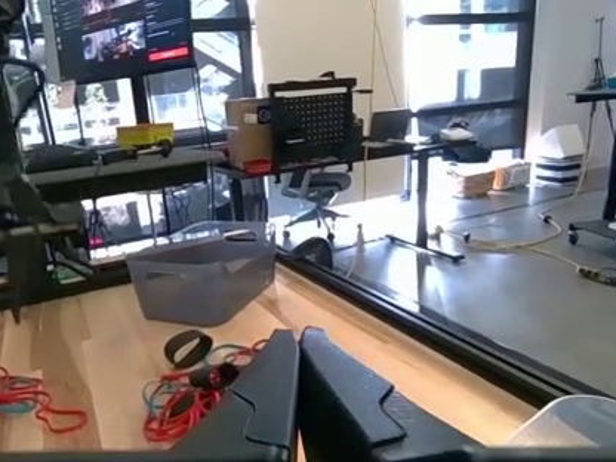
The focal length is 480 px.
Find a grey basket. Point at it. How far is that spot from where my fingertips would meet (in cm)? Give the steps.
Where the fingertips would meet: pixel (302, 350), depth ≈ 10.9 cm
Grey basket: pixel (202, 274), depth ≈ 54.9 cm
Ahead = object depth - fingertip depth = 54.9 - 10.9 = 44.0 cm
Right of the fingertips ≈ -7.1 cm
Down from the fingertips ≈ -1.2 cm
Total distance = √(ahead² + right² + down²) = √(44.0² + (-7.1)² + (-1.2)²) = 44.6 cm
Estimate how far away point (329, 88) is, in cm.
241.9
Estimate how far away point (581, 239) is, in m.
3.363
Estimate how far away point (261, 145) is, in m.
2.499
